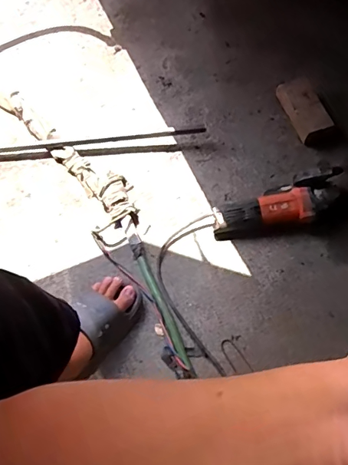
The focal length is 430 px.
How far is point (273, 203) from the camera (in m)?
0.85
